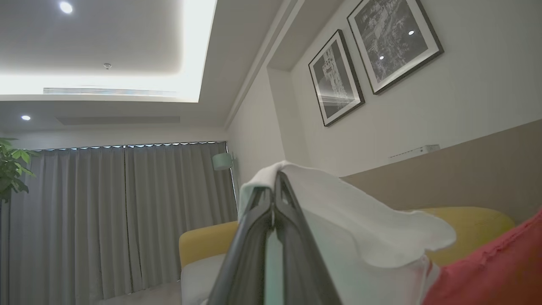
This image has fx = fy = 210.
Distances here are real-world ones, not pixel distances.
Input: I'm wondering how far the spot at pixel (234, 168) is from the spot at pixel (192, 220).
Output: 3.3 feet
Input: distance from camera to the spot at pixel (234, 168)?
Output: 11.1 feet
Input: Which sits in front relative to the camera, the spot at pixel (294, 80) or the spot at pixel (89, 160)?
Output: The spot at pixel (294, 80)
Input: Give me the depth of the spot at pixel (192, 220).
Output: 10.4 feet
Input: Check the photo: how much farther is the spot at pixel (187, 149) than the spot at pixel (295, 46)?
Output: 5.3 feet
